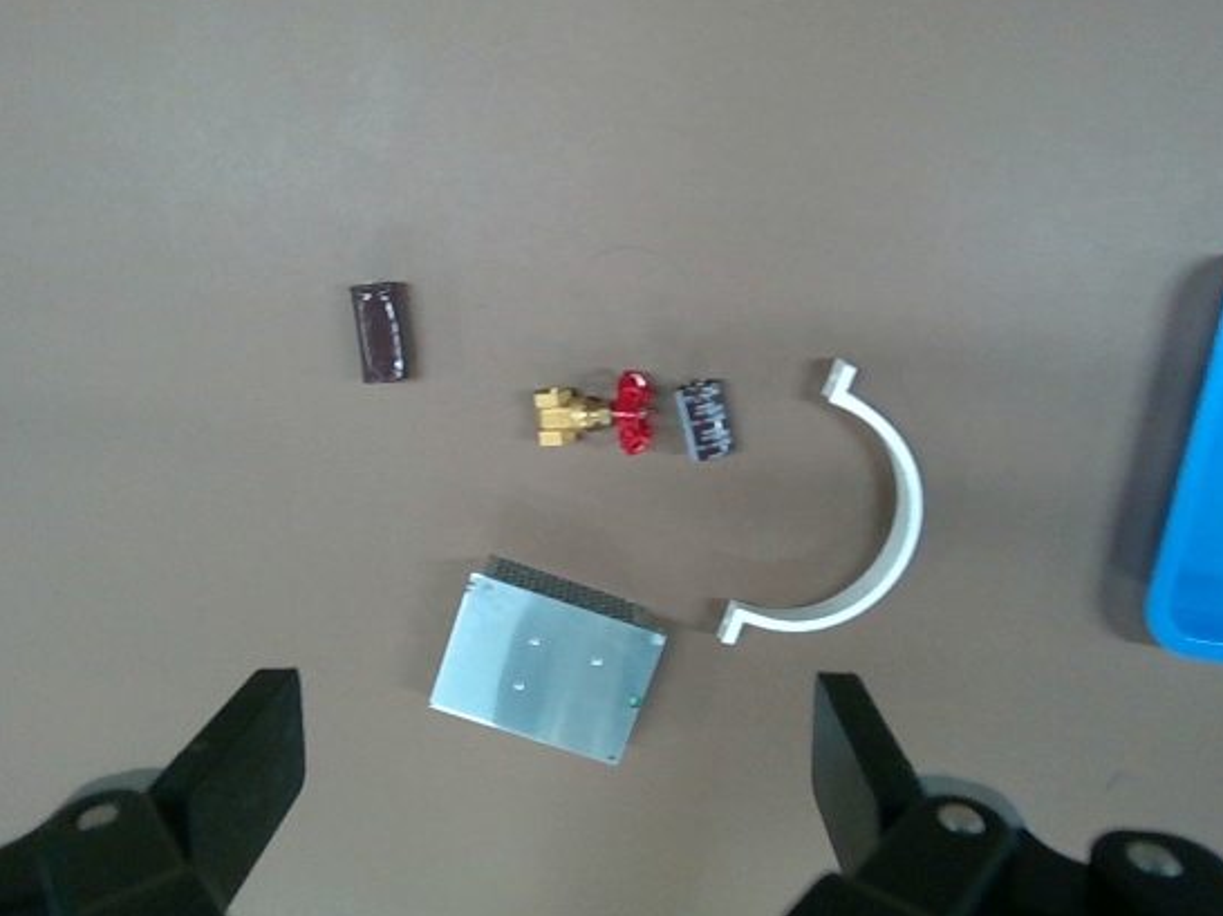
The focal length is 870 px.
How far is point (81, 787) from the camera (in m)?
0.612
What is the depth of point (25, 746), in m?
0.607
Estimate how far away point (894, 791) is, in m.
0.115
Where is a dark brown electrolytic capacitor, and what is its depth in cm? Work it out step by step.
Location: (377, 303)
Edge pixels: (378, 283), (383, 381)
Size in the image = sqrt((383 - 378)^2 + (381 - 283)^2) = 98 px
Real size: about 6.1 cm
Depth = focal length * real size / size in the image = 870 * 6.1 / 98 = 54.2 cm
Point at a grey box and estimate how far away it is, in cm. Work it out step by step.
Location: (552, 661)
Edge pixels: (455, 629), (647, 690)
Size in the image = sqrt((647 - 455)^2 + (690 - 629)^2) = 201 px
Real size: about 12.9 cm
Depth = focal length * real size / size in the image = 870 * 12.9 / 201 = 55.8 cm
